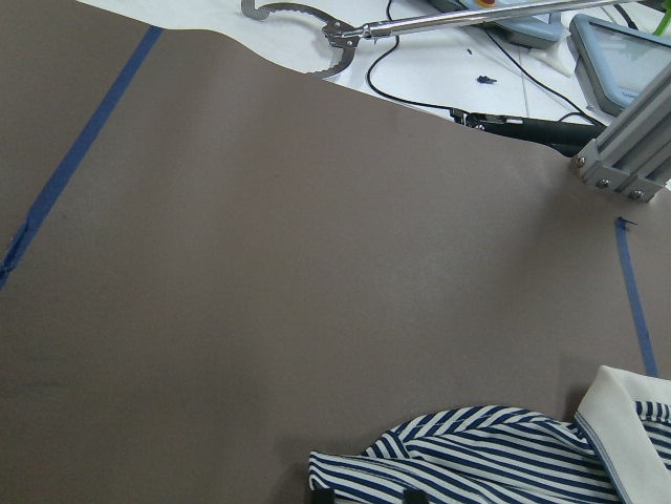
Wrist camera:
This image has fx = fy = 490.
sensor-to-surface at (396,310) distance:
30.3 cm.
farther target (the surface at (560,400), the surface at (261,412)):
The surface at (560,400).
distance from camera to the surface at (50,143):
30.0 cm.
the surface at (128,110) depth estimate:
33.0 cm.
the surface at (311,408) distance to camera:
25.6 cm.
